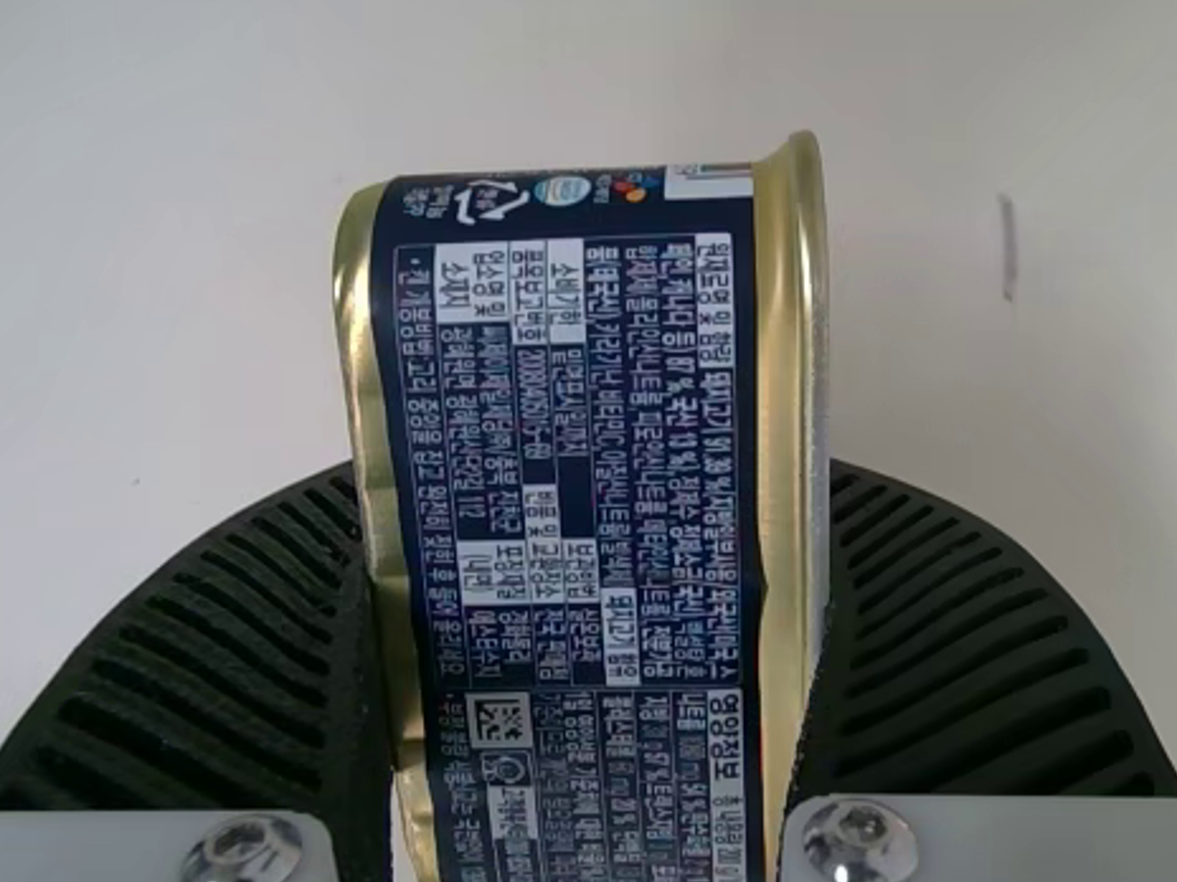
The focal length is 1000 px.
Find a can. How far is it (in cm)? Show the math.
Location: (582, 348)
Opposite edges: (363, 530), (825, 525)
Apparent size = sqrt((825 - 363)^2 + (530 - 525)^2) = 462 px
Actual size: about 4.6 cm
Distance from the camera = focal length * actual size / apparent size = 1000 * 4.6 / 462 = 10.0 cm
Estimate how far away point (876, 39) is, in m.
0.22
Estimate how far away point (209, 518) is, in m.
0.23
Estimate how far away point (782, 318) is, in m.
0.09
